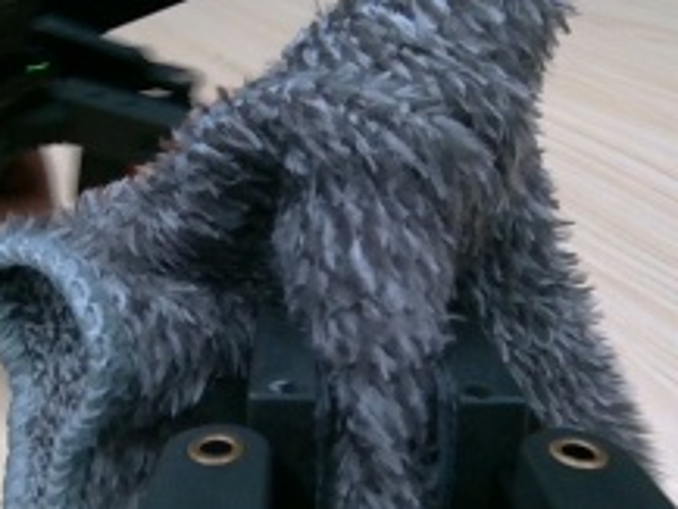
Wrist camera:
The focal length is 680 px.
What distance separates point (x=20, y=213) from the camera?
Answer: 22 centimetres or so.
Which one is deeper in the image, point (x=257, y=313) or point (x=635, y=476)?
Answer: That's point (x=257, y=313).
How far back from the lens is point (x=192, y=279)?
Answer: Its depth is about 9 centimetres.
How far do you reckon point (x=635, y=476) is from point (x=20, y=213)?
Answer: Estimated: 21 centimetres.
What is the distance between the camera and point (x=426, y=138)?
Answer: It's roughly 8 centimetres from the lens.
